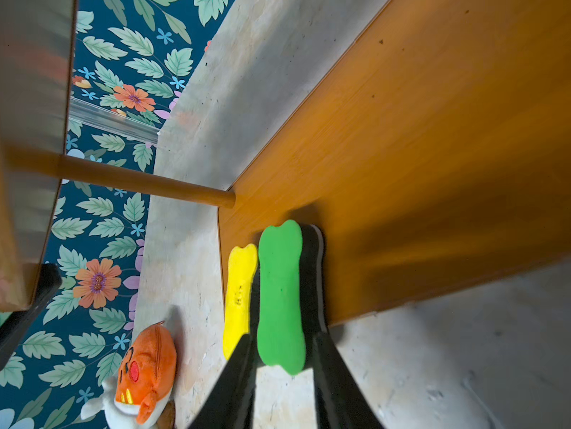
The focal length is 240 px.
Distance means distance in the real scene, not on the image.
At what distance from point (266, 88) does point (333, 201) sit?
151mm

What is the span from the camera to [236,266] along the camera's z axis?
0.17 meters

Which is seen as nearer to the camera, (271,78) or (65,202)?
(271,78)

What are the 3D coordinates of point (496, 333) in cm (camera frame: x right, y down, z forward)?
(7.5, 3.9, 8.9)

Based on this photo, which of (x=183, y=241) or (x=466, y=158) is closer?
(x=466, y=158)

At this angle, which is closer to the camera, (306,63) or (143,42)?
(306,63)

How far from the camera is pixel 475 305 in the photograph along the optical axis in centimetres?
9.4

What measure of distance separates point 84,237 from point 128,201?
131 mm

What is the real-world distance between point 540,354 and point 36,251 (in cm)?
22.1

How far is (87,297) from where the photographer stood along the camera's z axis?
1.790 feet

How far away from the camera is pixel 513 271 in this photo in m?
0.08

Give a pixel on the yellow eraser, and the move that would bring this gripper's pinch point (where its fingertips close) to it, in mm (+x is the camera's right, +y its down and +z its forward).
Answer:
(238,297), offset (-29, 3, 64)

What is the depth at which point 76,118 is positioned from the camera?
0.59 metres

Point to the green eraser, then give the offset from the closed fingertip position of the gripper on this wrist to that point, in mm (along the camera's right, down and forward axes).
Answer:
[279, 294], offset (0, -8, 35)

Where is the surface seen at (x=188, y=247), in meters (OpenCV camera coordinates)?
(-0.137, 0.043, 0.332)

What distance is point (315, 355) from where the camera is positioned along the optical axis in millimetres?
90

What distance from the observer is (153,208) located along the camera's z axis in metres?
0.54

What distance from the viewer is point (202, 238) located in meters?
0.30

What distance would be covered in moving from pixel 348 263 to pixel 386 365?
0.150 feet
